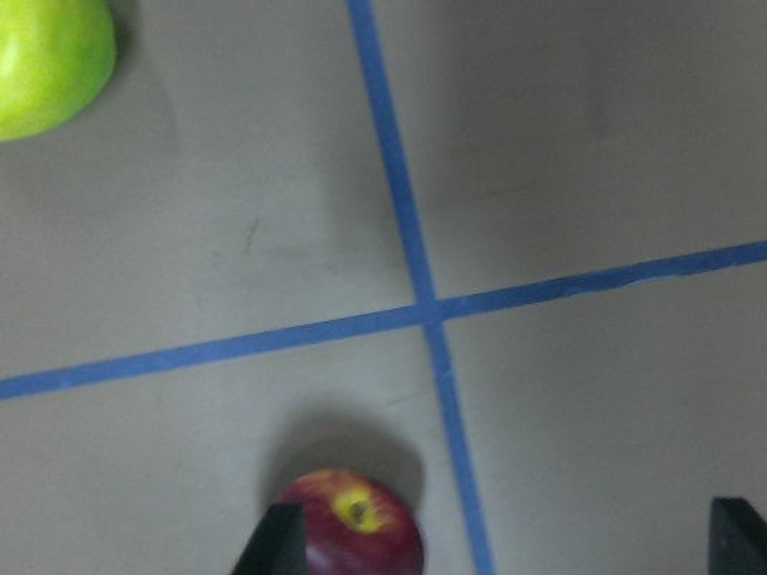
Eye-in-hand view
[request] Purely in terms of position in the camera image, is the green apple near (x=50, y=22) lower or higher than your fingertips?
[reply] higher
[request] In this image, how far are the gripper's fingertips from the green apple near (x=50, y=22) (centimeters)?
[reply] 20.6
